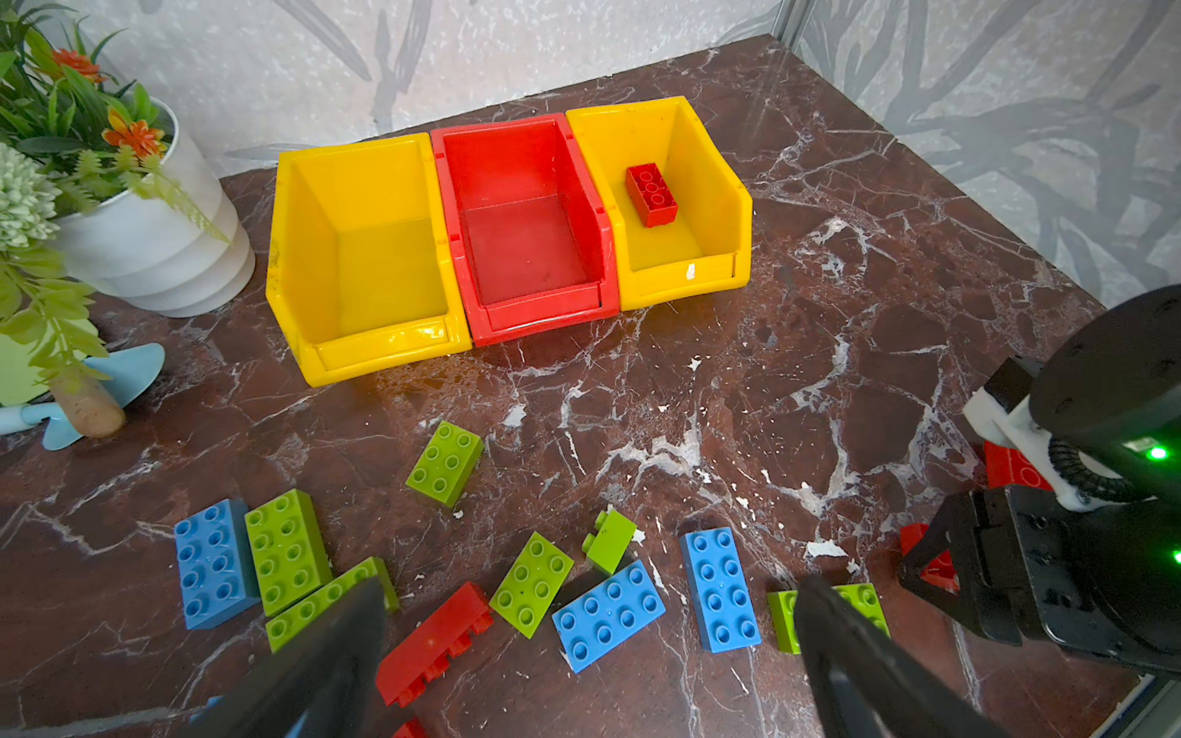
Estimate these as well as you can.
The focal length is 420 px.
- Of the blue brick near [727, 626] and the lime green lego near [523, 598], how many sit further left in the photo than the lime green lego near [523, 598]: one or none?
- none
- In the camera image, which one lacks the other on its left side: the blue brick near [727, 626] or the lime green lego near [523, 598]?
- the lime green lego
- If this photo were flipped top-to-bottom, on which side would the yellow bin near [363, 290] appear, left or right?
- left
